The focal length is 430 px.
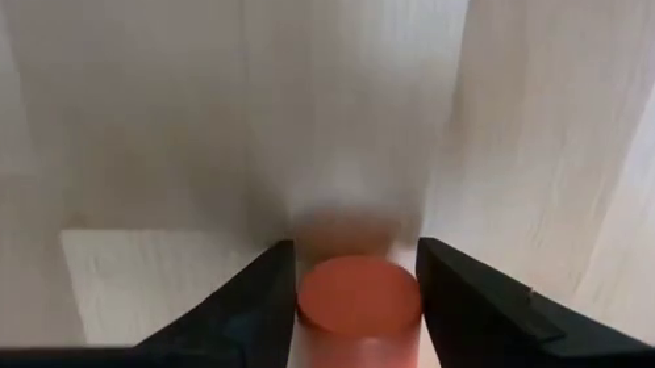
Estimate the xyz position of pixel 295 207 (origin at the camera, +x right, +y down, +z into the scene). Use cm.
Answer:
(-0.8, 0.6, 10.9)

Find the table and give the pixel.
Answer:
[130,113]

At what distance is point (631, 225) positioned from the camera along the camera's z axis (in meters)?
0.124

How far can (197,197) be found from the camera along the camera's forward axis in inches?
4.12

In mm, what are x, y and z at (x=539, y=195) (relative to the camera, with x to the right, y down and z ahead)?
(56, 3, 116)

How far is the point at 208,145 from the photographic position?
0.327 feet

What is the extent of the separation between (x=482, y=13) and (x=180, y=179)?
0.256 feet

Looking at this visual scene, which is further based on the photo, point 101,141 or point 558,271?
point 558,271

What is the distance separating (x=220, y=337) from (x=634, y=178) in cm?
11.6

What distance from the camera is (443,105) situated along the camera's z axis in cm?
10.2

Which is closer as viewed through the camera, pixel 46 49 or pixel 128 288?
pixel 46 49

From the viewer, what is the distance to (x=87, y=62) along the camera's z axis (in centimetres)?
8.9

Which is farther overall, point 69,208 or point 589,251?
point 589,251

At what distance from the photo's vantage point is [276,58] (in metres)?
0.093

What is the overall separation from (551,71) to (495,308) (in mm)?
61

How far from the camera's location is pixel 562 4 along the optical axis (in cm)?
9.6

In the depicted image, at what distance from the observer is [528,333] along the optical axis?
62 mm

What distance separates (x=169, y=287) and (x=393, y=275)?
6.1 cm

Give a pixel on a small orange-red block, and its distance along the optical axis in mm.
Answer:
(357,301), 94 mm
